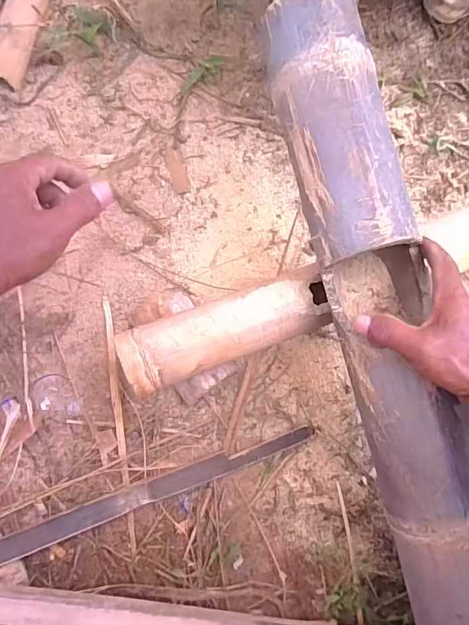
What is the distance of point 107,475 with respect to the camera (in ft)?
1.635

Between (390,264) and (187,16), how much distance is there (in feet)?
1.747

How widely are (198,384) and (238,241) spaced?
0.206 m

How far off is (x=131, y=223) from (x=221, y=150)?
169 millimetres

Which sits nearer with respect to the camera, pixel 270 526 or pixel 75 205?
pixel 75 205

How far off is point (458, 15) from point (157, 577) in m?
0.886

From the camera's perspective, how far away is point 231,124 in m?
0.632

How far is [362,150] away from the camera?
1.230ft

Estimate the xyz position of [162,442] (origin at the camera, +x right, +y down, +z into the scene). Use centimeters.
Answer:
(-8.8, 15.9, 51.0)

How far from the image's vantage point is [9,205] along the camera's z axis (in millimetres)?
295

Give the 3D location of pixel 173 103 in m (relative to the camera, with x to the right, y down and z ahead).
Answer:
(-0.090, -0.308, 0.634)

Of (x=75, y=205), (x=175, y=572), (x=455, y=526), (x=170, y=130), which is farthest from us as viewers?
(x=170, y=130)

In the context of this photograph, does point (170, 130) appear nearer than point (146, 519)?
No

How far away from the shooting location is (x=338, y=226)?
1.248 feet

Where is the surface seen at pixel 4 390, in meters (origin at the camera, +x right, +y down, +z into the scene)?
(-0.287, 0.098, 0.522)

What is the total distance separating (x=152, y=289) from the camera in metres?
0.561

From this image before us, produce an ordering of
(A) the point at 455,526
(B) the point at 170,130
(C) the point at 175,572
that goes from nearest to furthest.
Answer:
(A) the point at 455,526 → (C) the point at 175,572 → (B) the point at 170,130

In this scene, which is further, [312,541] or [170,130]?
[170,130]

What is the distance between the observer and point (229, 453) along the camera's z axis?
508 mm

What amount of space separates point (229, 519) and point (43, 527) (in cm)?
21.8

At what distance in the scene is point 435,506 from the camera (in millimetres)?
358

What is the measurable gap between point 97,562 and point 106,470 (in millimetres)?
103

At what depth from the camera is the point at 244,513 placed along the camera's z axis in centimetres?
49.2
